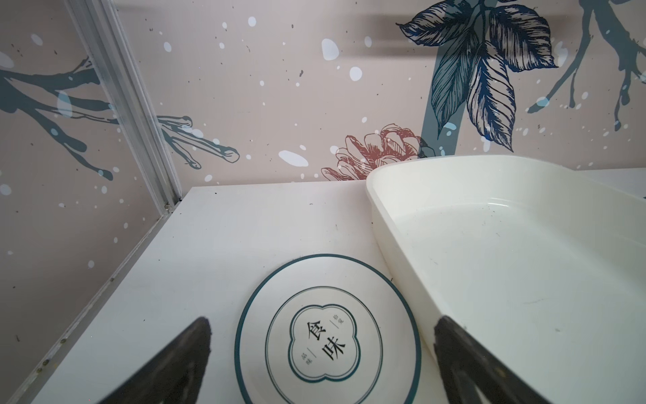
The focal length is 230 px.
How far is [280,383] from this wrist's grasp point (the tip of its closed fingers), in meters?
0.16

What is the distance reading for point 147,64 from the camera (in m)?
0.39

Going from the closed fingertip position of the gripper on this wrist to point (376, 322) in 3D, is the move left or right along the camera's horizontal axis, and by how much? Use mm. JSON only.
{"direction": "right", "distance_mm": 61}

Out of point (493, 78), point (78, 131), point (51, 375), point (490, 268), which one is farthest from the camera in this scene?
point (493, 78)

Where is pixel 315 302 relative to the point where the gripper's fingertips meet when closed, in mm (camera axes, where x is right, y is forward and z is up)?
(-6, 174, -65)

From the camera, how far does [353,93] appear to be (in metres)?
0.44

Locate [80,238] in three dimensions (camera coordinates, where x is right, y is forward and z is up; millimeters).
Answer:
(-333, 313, -54)

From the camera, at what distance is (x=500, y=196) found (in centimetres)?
40.0

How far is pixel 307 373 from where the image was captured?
211mm

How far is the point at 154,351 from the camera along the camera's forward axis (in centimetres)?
22.7

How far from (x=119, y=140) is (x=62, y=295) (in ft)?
0.75

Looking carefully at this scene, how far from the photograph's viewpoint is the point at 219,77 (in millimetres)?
407

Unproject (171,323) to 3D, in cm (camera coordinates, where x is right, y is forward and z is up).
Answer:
(-16.6, 25.0, -13.0)

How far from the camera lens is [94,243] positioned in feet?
1.09

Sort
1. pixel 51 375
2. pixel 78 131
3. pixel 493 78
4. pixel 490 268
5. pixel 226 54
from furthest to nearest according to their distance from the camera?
pixel 493 78, pixel 226 54, pixel 78 131, pixel 490 268, pixel 51 375

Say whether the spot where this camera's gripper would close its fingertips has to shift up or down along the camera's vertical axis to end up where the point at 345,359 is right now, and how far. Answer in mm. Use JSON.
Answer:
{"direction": "down", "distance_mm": 96}

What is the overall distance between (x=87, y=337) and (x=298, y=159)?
0.39 meters

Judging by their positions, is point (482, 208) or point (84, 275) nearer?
point (84, 275)

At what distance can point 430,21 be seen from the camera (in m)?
0.40

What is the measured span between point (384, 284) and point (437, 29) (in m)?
0.42

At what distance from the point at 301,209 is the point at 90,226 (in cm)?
31.2

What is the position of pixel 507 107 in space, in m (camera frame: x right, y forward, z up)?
(0.393, 0.479, 0.176)

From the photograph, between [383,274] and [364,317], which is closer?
[364,317]

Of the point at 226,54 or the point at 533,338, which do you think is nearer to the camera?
the point at 533,338

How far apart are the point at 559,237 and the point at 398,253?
300mm

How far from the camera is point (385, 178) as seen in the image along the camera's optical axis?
1.153 ft

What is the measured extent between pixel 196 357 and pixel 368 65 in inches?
18.09
